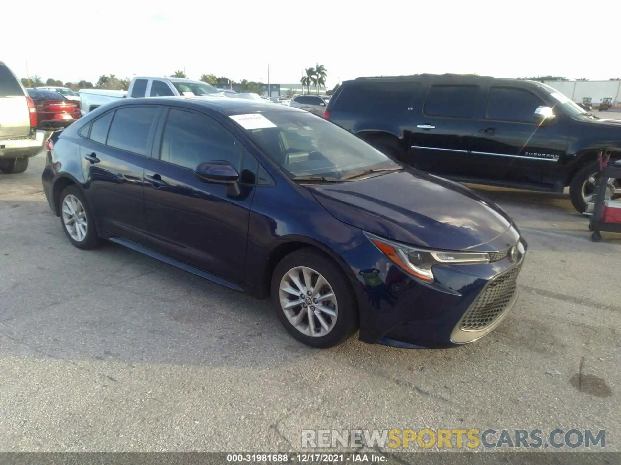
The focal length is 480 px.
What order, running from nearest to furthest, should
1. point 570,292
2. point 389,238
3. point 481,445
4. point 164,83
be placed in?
point 481,445
point 389,238
point 570,292
point 164,83

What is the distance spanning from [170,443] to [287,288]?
4.12 ft

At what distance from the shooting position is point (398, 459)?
93.0 inches

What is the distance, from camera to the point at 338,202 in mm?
3174

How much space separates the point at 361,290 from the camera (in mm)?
2924

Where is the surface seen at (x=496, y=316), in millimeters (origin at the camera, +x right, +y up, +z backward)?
(1209, -548, -3123)

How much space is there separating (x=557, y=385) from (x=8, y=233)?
5.92 meters

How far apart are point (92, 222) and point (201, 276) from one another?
179 centimetres

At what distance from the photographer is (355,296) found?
2977 mm

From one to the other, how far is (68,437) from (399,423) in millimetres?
1725

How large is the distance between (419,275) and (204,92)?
38.6 ft

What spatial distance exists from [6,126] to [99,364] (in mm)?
6898

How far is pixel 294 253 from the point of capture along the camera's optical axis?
10.6 ft

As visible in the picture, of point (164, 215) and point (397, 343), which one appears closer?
point (397, 343)

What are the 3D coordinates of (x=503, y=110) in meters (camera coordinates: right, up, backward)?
(3.00, 1.89, -7.45)

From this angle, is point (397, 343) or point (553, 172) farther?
point (553, 172)

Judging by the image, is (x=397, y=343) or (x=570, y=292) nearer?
(x=397, y=343)

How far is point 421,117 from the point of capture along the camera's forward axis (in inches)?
317

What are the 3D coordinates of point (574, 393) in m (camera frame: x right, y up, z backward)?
(1.57, -0.96, -2.86)

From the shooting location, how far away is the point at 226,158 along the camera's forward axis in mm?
3709

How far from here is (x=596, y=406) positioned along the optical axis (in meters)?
2.73

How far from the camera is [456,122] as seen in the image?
7.72m

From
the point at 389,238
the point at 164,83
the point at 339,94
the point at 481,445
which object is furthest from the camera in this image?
the point at 164,83
